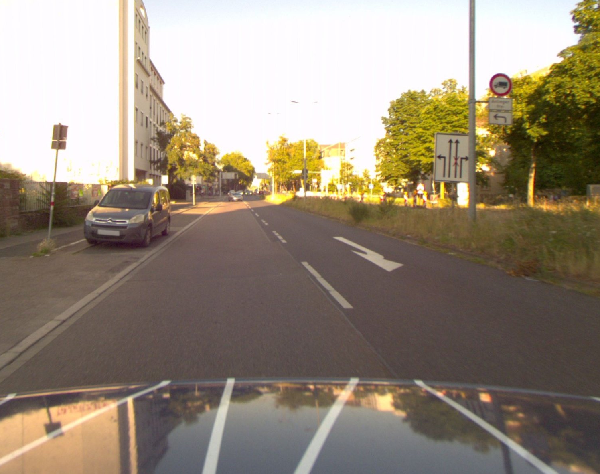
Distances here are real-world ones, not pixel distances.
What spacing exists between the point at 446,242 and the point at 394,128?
4953cm

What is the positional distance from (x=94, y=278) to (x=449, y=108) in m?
43.3

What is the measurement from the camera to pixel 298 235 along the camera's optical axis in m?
13.4

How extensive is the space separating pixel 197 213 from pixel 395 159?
129 ft

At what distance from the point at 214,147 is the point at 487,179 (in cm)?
4079

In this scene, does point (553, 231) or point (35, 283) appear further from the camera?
point (553, 231)

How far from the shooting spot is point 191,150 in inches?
1567

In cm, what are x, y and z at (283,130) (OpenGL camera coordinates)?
(-273, 1525, -5133)

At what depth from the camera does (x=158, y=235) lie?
11067 mm

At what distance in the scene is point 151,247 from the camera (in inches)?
419

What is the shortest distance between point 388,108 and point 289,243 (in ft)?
176

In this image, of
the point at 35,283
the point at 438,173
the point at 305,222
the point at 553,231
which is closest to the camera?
the point at 35,283

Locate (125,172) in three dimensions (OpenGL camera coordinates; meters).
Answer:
(-18.20, 6.53, -34.65)

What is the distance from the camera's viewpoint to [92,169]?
108 feet

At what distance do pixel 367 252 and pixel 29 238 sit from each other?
10.5m

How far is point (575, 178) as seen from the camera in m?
36.5

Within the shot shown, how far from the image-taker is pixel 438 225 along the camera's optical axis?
435 inches

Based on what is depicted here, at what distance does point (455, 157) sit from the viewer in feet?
42.0

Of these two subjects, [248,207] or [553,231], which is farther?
[248,207]

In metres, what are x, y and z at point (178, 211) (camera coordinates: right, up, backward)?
(-9.25, 1.82, -26.06)

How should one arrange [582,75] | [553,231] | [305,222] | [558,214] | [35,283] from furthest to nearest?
[582,75], [305,222], [558,214], [553,231], [35,283]

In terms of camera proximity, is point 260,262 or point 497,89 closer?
point 260,262

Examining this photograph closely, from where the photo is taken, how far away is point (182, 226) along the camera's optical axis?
16822 mm
